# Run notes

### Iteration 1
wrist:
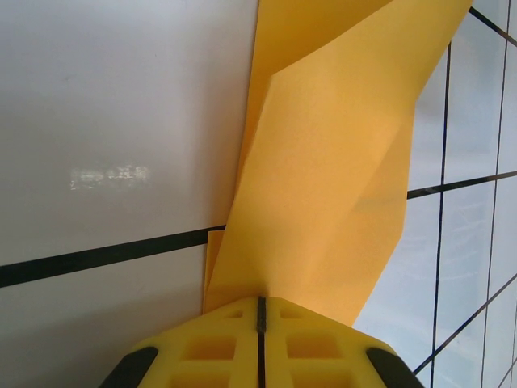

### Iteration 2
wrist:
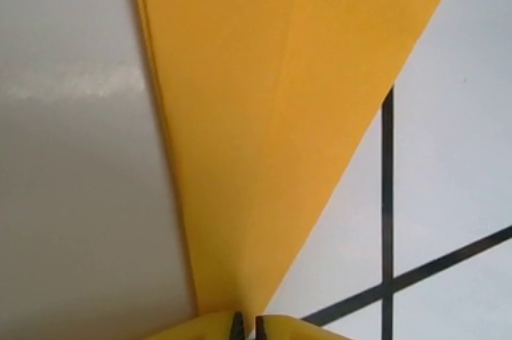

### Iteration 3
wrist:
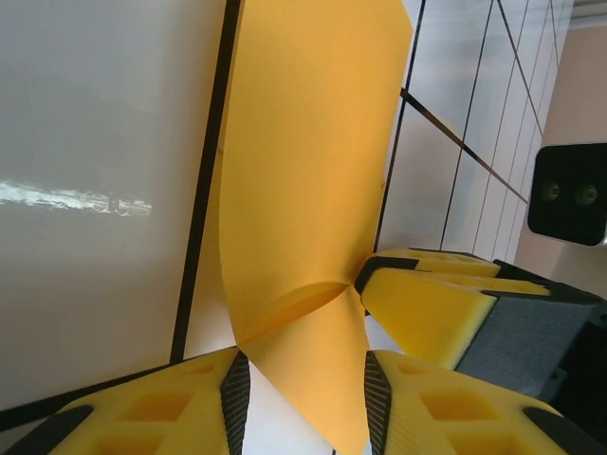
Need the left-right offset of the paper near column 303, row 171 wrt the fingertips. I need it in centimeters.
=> 0.1 cm left
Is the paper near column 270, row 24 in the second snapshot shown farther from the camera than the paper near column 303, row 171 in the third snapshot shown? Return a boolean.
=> false
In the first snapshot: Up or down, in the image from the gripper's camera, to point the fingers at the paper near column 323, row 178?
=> up
